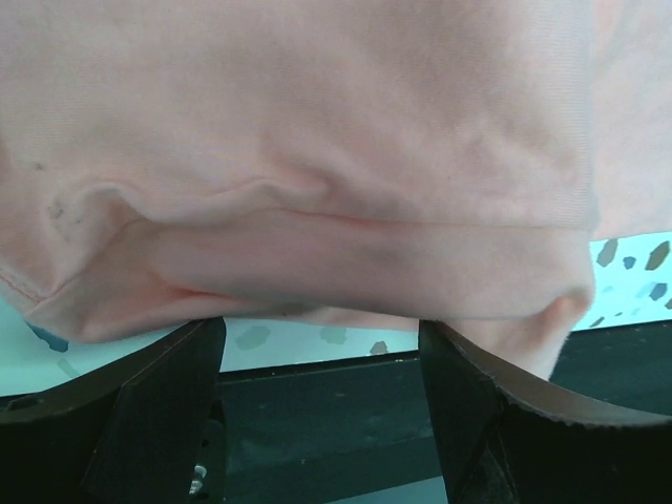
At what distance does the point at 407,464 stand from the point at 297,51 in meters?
0.231

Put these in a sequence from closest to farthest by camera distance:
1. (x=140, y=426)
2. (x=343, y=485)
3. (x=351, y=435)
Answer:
1. (x=140, y=426)
2. (x=351, y=435)
3. (x=343, y=485)

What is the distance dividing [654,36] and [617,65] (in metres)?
0.015

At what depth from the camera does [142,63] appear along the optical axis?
0.325ft

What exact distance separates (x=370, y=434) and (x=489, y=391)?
151 millimetres

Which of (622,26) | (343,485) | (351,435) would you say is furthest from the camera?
(343,485)

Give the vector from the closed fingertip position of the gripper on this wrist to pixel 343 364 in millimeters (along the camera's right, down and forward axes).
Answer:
(9, 26, 39)

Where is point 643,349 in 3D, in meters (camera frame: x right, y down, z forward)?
(0.197, 0.061, 0.265)

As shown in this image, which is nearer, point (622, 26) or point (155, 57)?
point (155, 57)

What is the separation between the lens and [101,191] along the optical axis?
106 mm

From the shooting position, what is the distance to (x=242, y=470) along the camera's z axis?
7.83 inches

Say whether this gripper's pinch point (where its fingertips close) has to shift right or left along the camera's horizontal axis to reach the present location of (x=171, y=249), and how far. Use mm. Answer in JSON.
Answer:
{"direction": "left", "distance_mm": 43}

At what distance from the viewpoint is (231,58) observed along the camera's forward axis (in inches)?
4.07

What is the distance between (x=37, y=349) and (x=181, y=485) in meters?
0.073

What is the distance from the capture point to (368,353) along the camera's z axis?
189 millimetres

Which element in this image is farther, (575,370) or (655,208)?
(575,370)

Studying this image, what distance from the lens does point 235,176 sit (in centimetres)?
11.4

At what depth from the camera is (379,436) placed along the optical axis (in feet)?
0.720

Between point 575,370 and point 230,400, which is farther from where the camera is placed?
point 575,370

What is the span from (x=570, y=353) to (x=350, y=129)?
207 millimetres

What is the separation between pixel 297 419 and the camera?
7.61 inches

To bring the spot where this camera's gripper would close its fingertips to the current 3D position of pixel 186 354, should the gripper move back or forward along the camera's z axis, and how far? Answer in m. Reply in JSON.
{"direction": "back", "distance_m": 0.037}

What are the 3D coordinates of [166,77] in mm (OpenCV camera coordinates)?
(-45, -45, 103)

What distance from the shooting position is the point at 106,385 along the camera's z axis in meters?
0.081

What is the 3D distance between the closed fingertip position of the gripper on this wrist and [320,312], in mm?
14

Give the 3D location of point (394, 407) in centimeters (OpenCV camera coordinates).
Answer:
(2.7, 7.9, 21.2)
